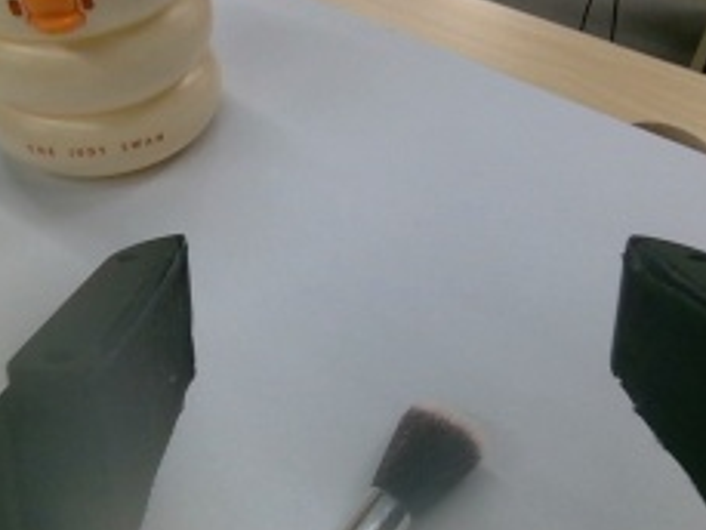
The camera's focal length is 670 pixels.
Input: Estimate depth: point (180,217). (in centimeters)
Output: 26.3 centimeters
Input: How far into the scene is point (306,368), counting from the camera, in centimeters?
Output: 21.9 centimeters
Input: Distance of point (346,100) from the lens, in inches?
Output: 12.5 inches
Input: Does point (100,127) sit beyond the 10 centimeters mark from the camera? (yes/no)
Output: yes
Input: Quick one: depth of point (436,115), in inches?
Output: 12.3 inches
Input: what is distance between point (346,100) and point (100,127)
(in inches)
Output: 4.6 inches
